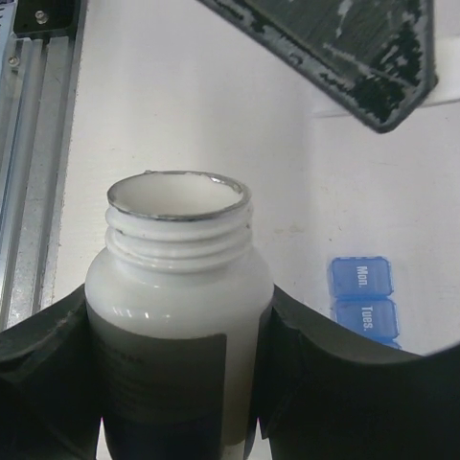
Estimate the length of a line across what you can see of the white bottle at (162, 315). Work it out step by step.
Real span ≈ 4.4 cm
Opposite edges: (89, 315), (267, 315)
Span in the image = 267 - 89 = 178 px
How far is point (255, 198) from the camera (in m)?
0.308
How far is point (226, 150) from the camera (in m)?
0.324
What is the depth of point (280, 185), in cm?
30.8
